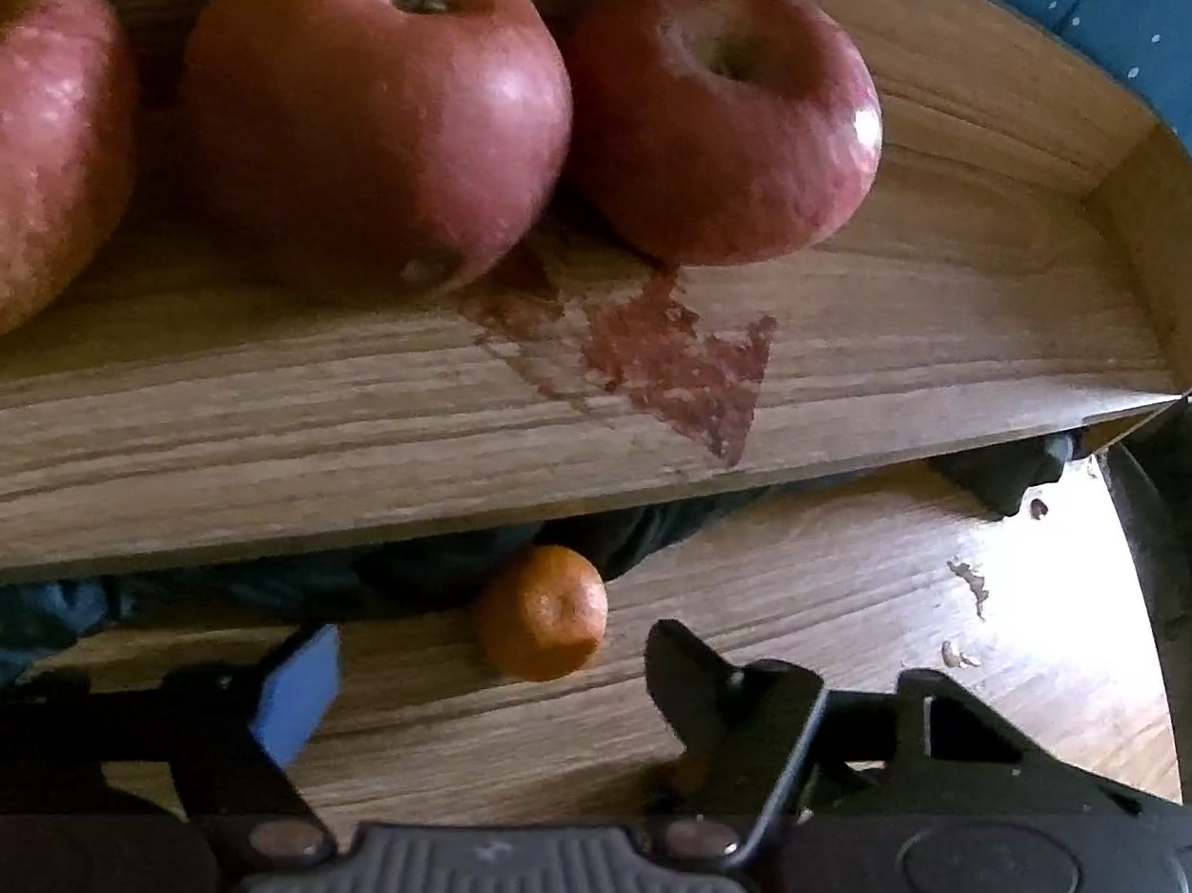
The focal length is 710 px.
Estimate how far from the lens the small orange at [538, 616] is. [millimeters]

153

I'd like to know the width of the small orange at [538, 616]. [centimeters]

3.2

